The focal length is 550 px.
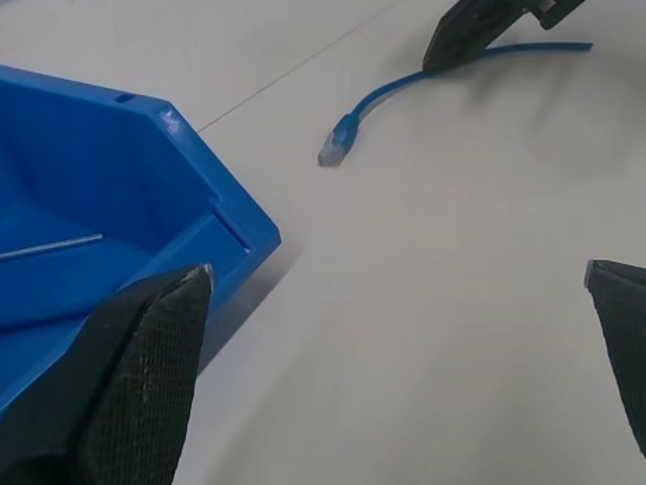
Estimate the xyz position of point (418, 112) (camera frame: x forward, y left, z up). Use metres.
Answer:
(0.326, -0.057, 0.078)

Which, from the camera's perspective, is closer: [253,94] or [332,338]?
[332,338]

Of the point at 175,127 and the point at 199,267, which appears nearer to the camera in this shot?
the point at 199,267

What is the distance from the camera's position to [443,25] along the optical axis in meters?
0.323

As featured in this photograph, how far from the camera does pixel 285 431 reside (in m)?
0.184

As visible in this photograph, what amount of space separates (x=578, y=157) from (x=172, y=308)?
252 millimetres

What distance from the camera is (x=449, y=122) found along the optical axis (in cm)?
31.4

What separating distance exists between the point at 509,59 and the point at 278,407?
0.289 m

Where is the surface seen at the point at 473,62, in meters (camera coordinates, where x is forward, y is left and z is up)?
(0.366, -0.102, 0.123)

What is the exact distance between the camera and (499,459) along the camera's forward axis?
16.3 centimetres

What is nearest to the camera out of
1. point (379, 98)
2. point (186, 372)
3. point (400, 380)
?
point (186, 372)

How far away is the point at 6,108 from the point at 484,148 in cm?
22.8

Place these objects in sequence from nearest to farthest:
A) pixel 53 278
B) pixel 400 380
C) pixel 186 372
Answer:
pixel 186 372
pixel 400 380
pixel 53 278

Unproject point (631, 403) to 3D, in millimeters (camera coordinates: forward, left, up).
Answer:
(84, -49, -26)

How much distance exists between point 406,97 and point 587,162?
0.393ft

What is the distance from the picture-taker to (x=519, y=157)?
11.13 inches

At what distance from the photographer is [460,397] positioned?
0.182 metres

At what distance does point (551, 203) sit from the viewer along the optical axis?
9.95 inches

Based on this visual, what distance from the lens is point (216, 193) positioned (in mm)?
193

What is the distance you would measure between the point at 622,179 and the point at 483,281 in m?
0.102

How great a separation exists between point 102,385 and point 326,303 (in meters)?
0.159

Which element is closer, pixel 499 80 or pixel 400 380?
pixel 400 380

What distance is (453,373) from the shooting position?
0.623 ft
